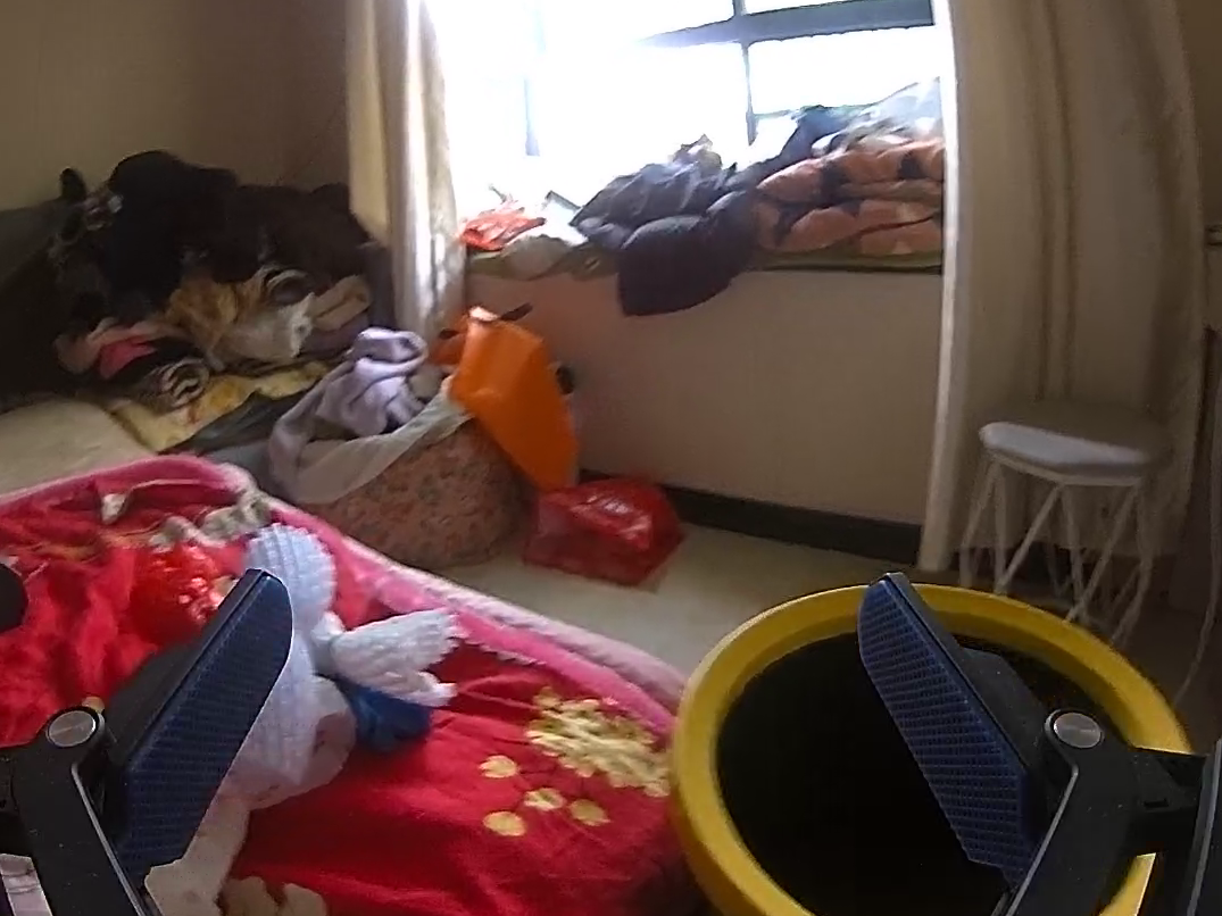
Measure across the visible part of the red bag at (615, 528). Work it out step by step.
Real size: about 34.7 cm
Edges: (535, 510), (678, 543)
Size in the image = sqrt((678 - 535)^2 + (543 - 510)^2) = 147 px
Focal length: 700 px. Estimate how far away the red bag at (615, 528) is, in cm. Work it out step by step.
Depth = focal length * real size / size in the image = 700 * 34.7 / 147 = 165.2 cm
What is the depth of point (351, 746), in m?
0.305
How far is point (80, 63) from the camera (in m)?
1.838
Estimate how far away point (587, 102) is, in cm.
243.4
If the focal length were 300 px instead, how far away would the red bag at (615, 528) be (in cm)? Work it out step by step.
Depth = focal length * real size / size in the image = 300 * 34.7 / 147 = 70.8 cm
